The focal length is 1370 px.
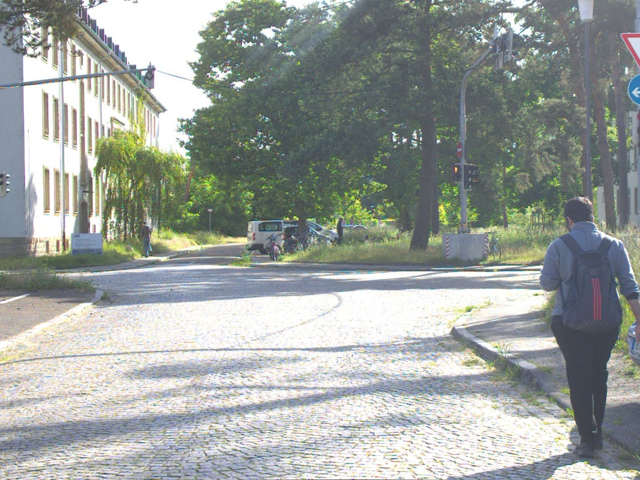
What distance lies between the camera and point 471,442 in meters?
9.62

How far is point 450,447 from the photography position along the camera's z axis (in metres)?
9.44

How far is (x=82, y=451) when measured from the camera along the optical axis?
30.2ft

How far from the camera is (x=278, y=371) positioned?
14.1m

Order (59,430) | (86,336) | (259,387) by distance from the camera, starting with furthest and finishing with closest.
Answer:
(86,336) > (259,387) > (59,430)

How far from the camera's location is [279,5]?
224 ft

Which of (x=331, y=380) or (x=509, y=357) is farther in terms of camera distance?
(x=509, y=357)

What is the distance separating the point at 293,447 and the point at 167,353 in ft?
23.0

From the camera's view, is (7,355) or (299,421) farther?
(7,355)

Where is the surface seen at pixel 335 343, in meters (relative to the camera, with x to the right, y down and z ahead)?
(0.20, 1.30, 17.28)

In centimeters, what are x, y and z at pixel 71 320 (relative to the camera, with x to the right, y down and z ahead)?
(-417, 134, 2306)

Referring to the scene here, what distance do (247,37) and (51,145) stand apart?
11.5m

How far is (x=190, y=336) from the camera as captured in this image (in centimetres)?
1858

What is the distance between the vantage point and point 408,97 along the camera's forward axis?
51.8 meters

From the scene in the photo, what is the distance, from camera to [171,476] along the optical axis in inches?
324

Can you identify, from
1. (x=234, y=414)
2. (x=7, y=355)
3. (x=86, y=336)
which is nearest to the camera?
(x=234, y=414)

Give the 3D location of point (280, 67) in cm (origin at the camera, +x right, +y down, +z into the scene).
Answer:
(-189, -822, 6585)

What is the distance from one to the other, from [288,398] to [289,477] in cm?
380

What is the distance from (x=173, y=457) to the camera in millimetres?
8960

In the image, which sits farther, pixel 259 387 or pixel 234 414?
pixel 259 387

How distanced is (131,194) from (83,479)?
2765 inches

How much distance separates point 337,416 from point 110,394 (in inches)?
102

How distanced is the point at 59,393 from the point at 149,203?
66.2m
